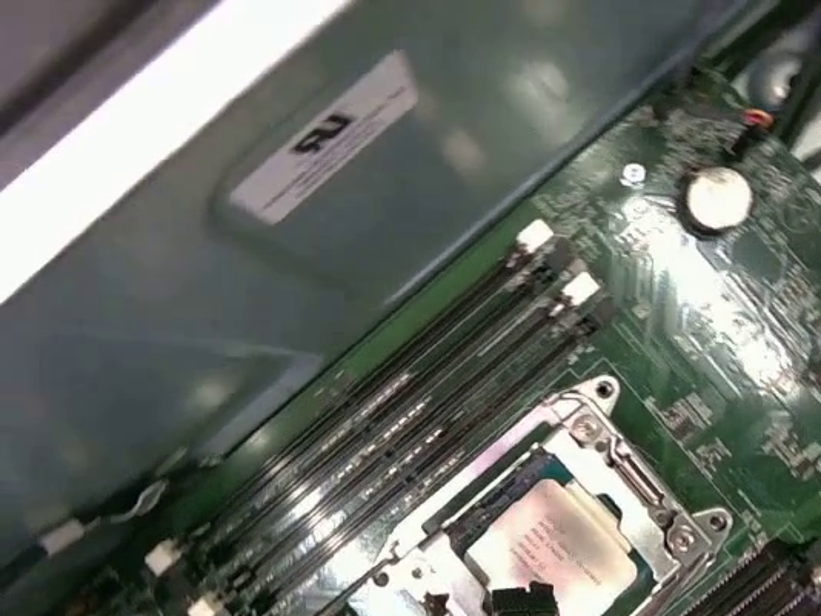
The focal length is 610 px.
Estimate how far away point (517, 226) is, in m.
0.20
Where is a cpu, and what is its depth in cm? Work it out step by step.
Location: (561, 546)
Opposite edges: (505, 510), (603, 612)
Apparent size = √((603 − 505)² + (612 − 510)²) = 141 px
Physical size ≈ 4.4 cm
Distance = focal length × physical size ÷ apparent size = 610 × 4.4 ÷ 141 = 19.0 cm
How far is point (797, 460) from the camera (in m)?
0.20
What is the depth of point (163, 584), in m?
0.20
